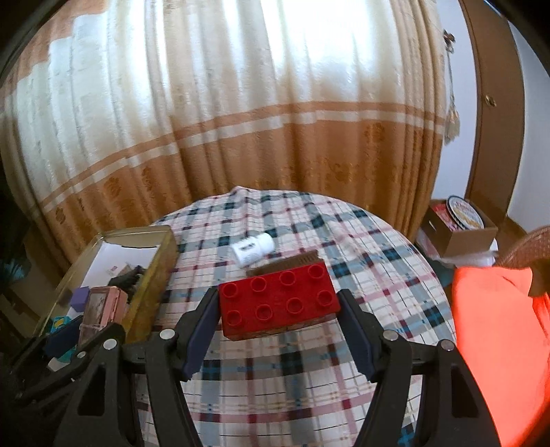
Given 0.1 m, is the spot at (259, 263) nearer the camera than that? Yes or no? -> no
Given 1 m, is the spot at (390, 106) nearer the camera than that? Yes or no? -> yes
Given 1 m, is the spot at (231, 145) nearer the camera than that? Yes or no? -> yes
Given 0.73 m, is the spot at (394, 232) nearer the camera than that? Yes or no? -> yes
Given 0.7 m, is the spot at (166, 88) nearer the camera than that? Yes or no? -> yes
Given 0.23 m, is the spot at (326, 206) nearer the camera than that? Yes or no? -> no
